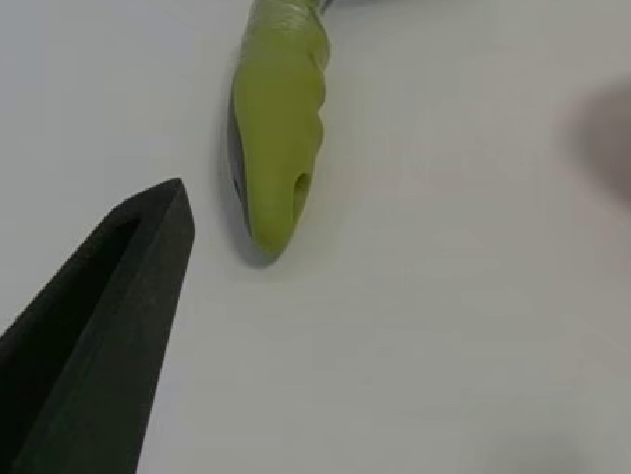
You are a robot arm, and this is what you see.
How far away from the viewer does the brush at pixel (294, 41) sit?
29.9 centimetres
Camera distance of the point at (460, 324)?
23.7 centimetres
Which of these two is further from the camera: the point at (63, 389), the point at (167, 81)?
the point at (167, 81)
